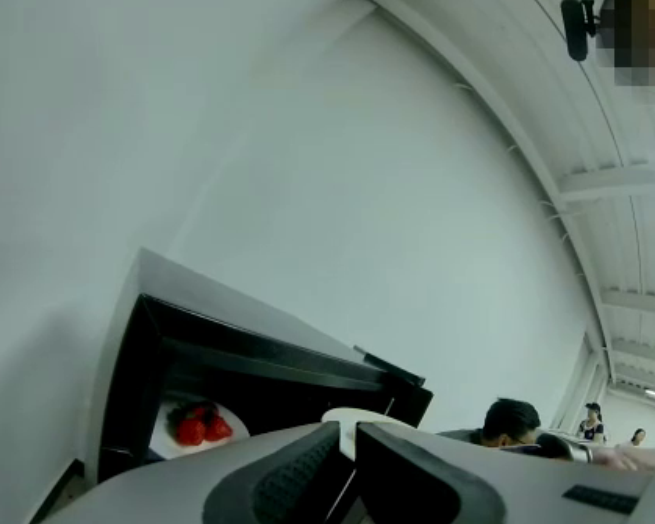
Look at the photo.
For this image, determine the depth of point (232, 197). 81.8 cm
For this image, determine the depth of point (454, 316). 111.3 cm
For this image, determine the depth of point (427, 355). 104.9 cm
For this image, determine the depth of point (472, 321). 115.7 cm
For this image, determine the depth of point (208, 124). 78.4 cm
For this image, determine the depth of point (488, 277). 121.3 cm
